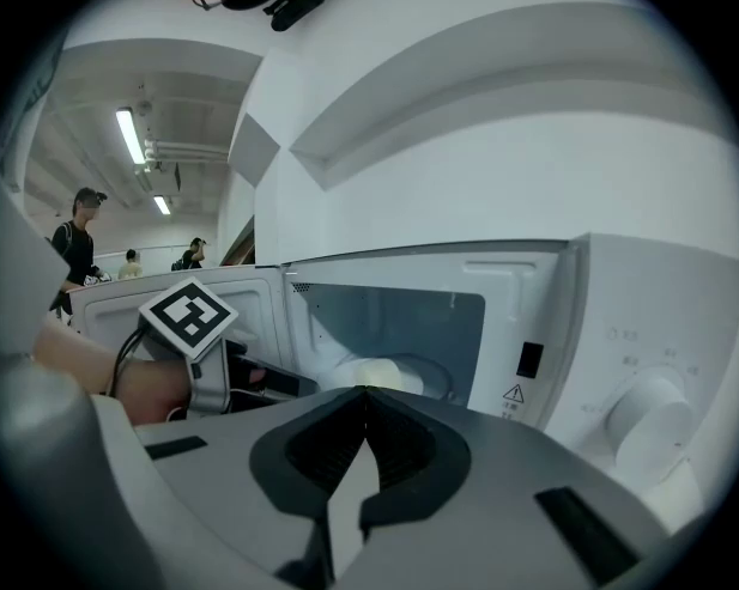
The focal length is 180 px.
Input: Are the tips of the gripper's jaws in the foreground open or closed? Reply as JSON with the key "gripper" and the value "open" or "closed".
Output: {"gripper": "closed"}
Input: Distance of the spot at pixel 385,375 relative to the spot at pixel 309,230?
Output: About 56.9 centimetres
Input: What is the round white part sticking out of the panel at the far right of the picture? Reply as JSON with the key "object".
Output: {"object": "control knob"}
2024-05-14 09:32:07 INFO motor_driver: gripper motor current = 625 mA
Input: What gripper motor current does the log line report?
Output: The log line reports a gripper motor current of 625 mA.
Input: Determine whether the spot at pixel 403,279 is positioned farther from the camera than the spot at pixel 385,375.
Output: No
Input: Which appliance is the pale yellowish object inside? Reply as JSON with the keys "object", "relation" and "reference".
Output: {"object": "pale yellowish object", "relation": "in", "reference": "microwave"}
